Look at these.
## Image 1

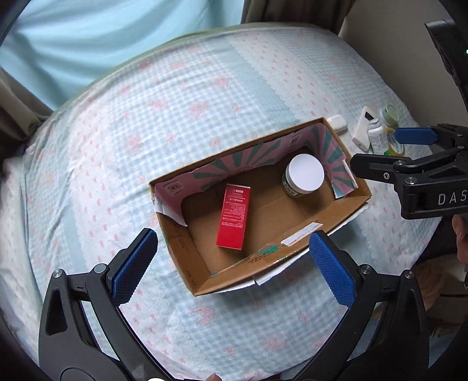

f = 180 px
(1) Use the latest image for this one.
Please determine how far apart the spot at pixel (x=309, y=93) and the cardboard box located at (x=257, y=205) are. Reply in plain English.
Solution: It comes to 337 millimetres.
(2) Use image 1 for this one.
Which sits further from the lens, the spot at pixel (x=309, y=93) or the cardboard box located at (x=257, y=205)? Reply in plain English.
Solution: That's the spot at pixel (x=309, y=93).
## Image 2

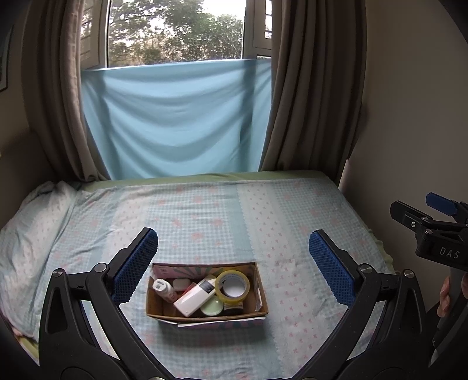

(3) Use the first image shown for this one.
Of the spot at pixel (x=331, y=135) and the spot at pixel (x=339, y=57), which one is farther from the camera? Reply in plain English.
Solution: Probably the spot at pixel (x=339, y=57).
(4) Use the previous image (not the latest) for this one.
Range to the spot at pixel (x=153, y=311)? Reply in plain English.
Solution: I'd estimate 259 millimetres.
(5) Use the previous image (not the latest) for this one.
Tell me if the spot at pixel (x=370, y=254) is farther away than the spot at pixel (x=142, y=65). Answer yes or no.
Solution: no
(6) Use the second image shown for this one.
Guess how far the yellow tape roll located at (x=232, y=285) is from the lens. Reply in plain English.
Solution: The yellow tape roll located at (x=232, y=285) sits about 459 millimetres away.
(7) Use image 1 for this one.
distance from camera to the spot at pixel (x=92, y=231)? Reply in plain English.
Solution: Roughly 302 millimetres from the viewpoint.
